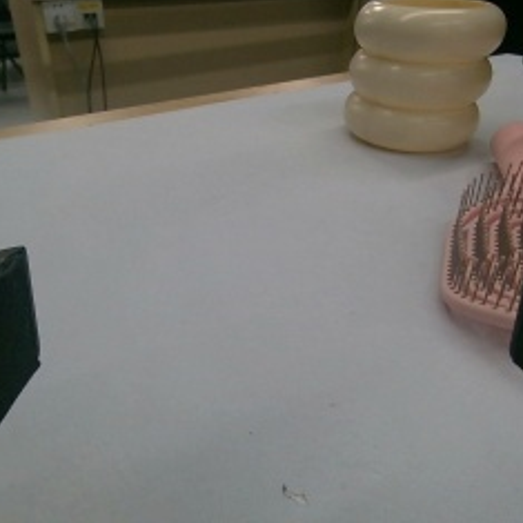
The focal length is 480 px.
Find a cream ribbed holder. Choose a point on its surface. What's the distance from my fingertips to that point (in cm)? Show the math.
Where the fingertips would meet: at (266, 283), depth ≈ 11.2 cm
Cream ribbed holder: at (430, 38), depth ≈ 31.5 cm
Ahead = object depth - fingertip depth = 31.5 - 11.2 = 20.3 cm
Right of the fingertips ≈ 12.8 cm
Down from the fingertips ≈ -14.8 cm
Distance = sqrt(ahead^2 + right^2 + down^2) = sqrt(20.3^2 + 12.8^2 + (-14.8)^2) = 28.2 cm
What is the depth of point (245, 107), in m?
0.467
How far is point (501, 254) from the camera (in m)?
0.223
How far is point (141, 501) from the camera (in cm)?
13.9
